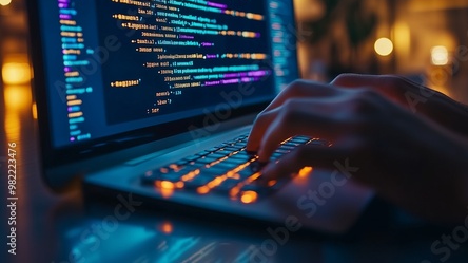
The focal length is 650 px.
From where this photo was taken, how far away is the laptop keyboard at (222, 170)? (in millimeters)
~739 millimeters
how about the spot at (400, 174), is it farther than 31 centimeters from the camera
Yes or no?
yes
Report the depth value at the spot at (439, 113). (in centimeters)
~83.4 centimeters
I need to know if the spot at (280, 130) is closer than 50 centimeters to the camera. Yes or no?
no
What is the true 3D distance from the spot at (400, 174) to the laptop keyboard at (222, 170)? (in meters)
~0.200 meters
